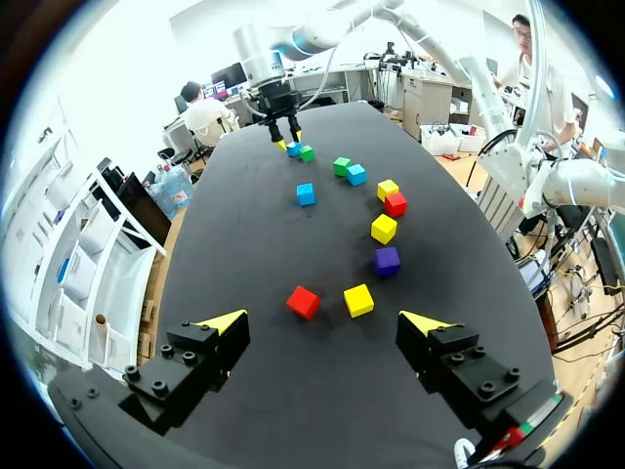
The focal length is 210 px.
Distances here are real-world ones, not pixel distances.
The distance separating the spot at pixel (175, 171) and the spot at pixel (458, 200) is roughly 229.6 cm.
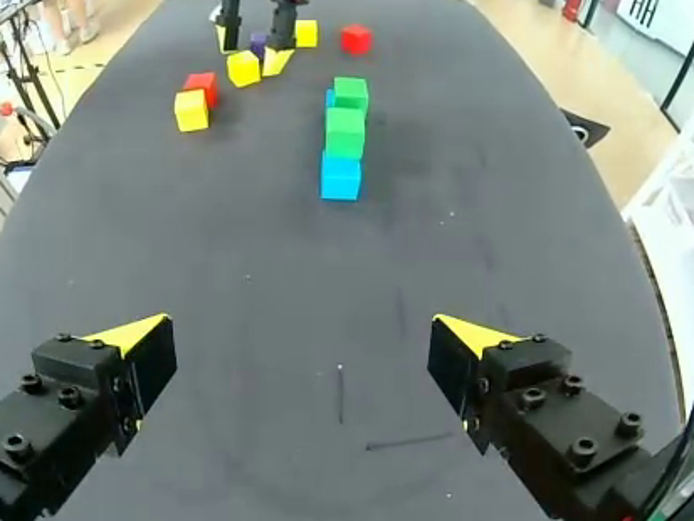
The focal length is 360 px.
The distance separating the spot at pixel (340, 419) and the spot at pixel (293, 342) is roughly 6.2 cm.
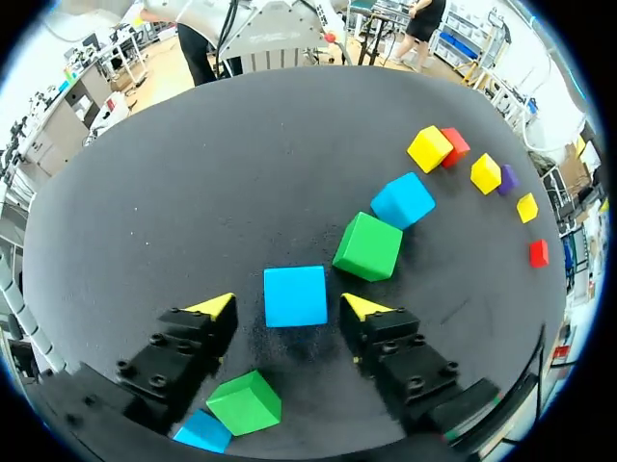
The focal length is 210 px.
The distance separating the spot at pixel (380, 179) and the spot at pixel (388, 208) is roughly 4.2 cm.
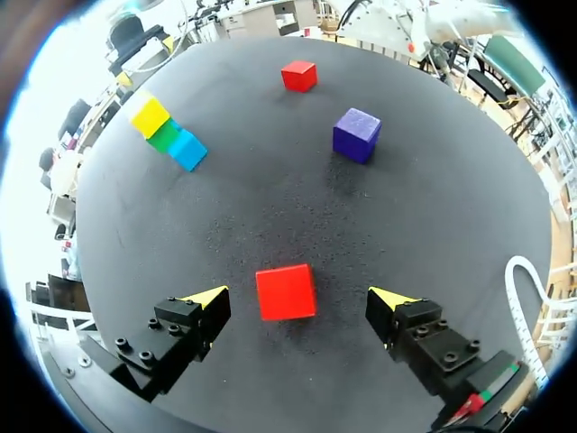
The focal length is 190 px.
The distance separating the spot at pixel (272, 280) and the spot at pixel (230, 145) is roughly 14.8 cm.
